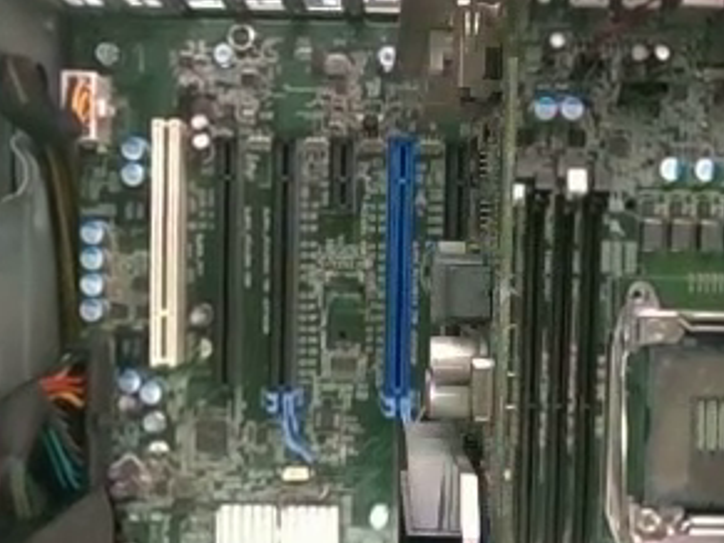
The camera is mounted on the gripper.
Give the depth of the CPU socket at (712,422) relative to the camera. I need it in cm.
roughly 35.0 centimetres
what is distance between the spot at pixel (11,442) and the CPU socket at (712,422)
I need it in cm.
roughly 23.9 centimetres
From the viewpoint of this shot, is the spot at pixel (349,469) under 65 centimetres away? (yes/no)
yes
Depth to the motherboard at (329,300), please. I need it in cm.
roughly 35.4 centimetres
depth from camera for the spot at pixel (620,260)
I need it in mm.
roughly 351 millimetres
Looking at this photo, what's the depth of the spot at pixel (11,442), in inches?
roughly 11.4 inches
